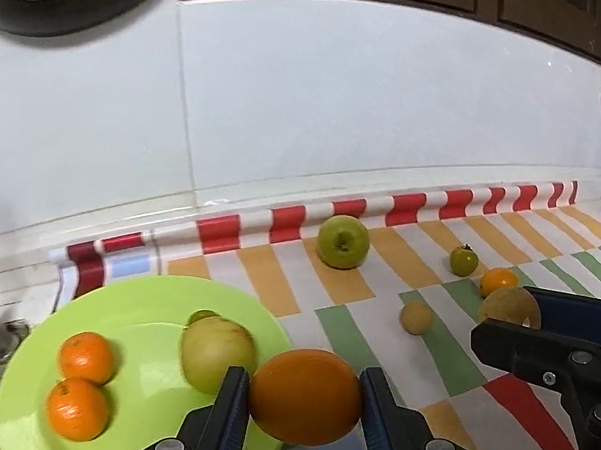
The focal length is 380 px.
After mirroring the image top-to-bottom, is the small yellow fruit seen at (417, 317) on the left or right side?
right
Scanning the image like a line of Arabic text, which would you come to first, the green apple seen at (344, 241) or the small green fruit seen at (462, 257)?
the small green fruit
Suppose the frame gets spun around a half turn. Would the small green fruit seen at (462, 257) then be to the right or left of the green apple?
left
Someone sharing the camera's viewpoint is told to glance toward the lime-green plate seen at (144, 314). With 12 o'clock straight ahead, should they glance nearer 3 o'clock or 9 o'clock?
9 o'clock
